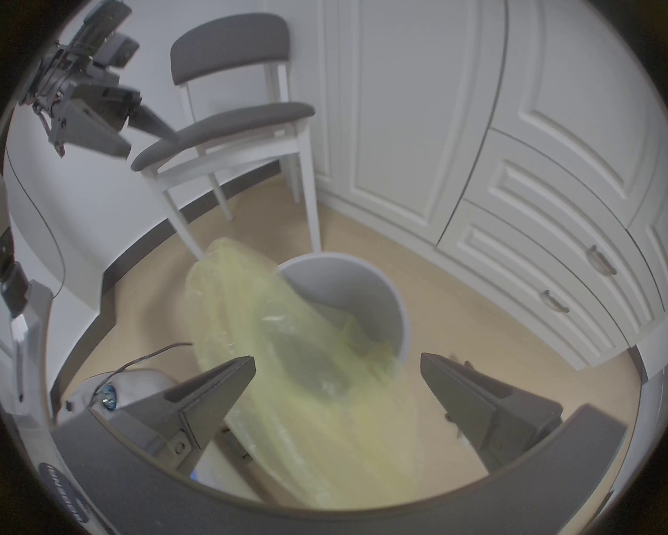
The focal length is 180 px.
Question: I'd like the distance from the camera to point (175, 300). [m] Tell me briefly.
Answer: From the viewpoint of this photo, point (175, 300) is 0.51 m away.

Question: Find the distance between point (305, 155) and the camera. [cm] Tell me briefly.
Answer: Measured from the camera, point (305, 155) is 34 cm away.

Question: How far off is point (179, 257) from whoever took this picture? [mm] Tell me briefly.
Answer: Relative to the camera, point (179, 257) sits at a depth of 633 mm.

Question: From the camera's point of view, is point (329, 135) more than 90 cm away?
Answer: no

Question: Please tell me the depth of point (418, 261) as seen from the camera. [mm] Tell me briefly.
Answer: In camera coordinates, point (418, 261) has a depth of 590 mm.

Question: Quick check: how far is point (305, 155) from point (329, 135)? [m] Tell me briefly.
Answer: Point (329, 135) lies at a distance from point (305, 155) of about 0.28 m.

